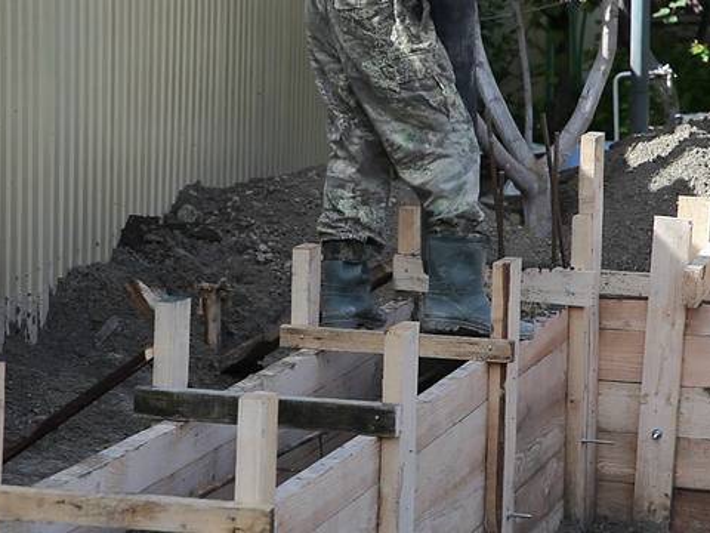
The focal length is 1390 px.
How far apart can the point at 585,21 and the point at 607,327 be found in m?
6.07

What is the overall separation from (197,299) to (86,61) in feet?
3.66

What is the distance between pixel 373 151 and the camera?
4.36 metres

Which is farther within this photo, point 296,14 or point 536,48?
point 536,48

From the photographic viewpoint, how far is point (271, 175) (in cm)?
797

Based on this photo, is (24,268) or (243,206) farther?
(243,206)

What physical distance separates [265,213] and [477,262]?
9.80 ft

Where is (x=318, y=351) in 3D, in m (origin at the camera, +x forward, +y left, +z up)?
(4.19, 0.11, -0.26)

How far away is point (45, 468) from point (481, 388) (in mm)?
1390

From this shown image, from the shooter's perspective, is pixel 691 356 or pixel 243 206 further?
pixel 243 206

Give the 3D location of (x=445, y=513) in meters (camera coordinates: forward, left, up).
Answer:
(3.95, -0.26, -0.70)

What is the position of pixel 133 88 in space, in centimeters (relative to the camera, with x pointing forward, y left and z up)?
(632, 100, 81)

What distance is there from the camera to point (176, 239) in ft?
21.4

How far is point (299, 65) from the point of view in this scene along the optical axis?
8.34 metres

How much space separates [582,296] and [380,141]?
1227 millimetres

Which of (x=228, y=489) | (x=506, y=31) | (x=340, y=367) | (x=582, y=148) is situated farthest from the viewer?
(x=506, y=31)

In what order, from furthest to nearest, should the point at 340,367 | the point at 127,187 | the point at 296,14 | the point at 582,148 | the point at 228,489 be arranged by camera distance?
the point at 296,14
the point at 127,187
the point at 582,148
the point at 340,367
the point at 228,489

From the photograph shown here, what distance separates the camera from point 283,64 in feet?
26.6

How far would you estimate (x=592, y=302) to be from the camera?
5.20 m

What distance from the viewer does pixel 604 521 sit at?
552 centimetres

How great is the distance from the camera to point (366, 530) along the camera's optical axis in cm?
328

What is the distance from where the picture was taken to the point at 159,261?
6.22 meters

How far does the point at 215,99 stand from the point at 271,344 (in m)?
2.78
